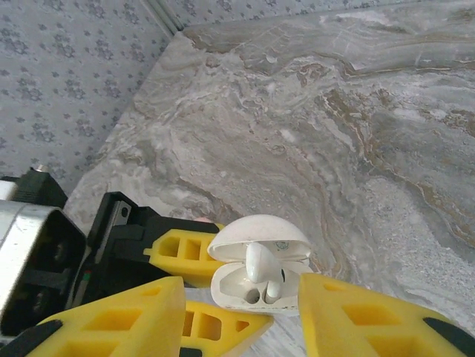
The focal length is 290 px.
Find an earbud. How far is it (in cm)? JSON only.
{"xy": [263, 265], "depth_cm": 11.8}
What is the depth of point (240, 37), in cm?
60.5
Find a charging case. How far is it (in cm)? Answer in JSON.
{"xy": [233, 291], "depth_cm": 13.2}
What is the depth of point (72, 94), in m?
0.637
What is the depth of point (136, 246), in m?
0.150
